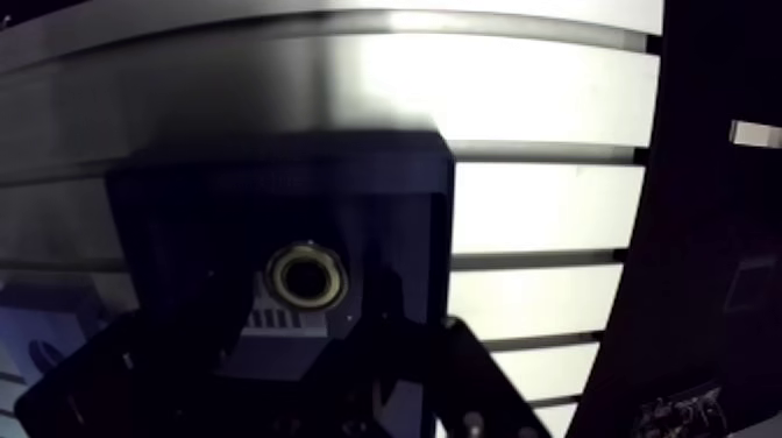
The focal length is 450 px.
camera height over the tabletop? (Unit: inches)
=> 6.5
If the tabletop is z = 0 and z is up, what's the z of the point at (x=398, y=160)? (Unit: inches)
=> 1.2
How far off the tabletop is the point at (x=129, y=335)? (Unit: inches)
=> 2.9
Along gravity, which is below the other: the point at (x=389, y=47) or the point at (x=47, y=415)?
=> point at (x=389, y=47)
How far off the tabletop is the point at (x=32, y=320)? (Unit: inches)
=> 1.0
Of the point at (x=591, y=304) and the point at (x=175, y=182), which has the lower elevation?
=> point at (x=591, y=304)
